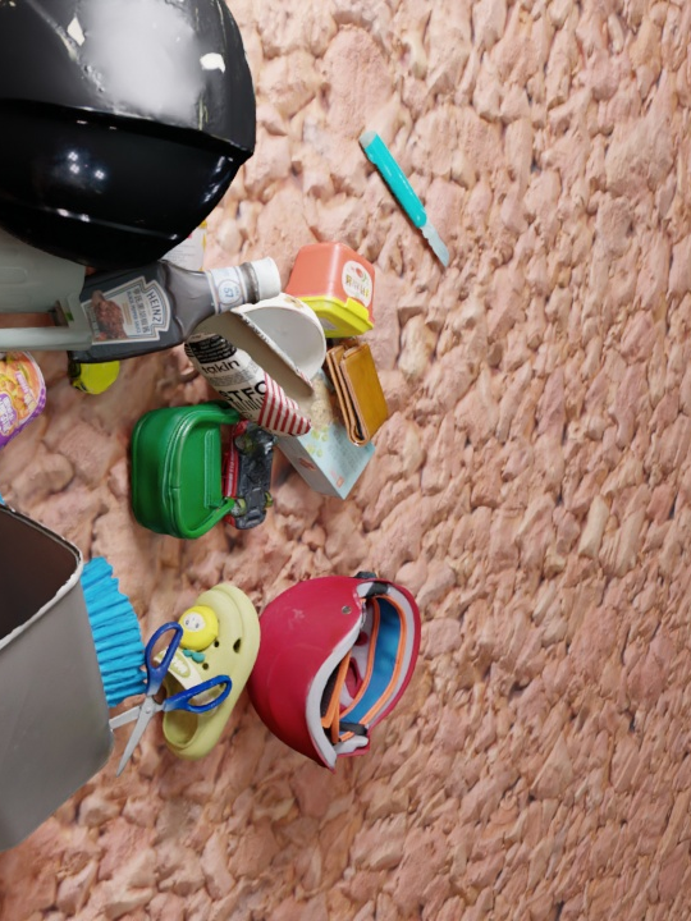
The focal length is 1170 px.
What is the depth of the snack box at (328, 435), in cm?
127.8
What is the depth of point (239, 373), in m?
1.106
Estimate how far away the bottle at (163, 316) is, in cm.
102.7
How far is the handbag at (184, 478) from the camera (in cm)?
115.7
